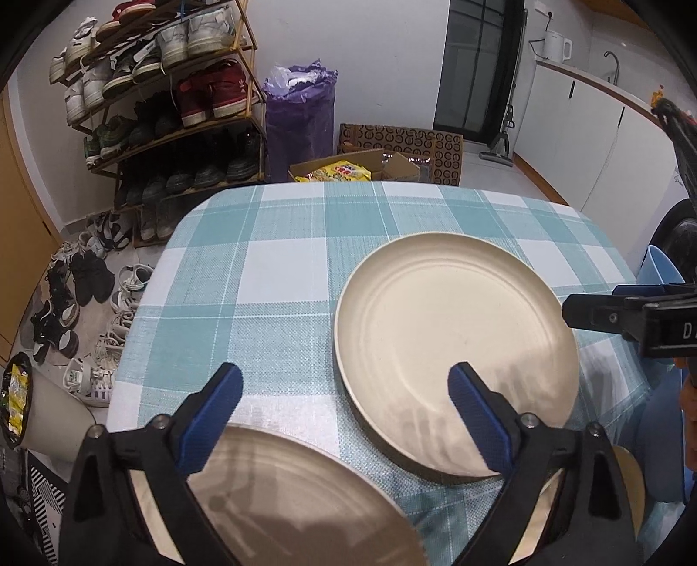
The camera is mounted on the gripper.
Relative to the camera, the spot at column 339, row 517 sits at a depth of 4.3 inches.
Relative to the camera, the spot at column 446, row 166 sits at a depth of 37.0 inches.
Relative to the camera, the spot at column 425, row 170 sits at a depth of 35.0 inches.
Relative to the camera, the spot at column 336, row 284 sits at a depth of 8.8 inches.
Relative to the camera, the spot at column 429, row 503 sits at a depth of 4.6 inches.
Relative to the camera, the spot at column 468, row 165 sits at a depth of 55.9 inches.
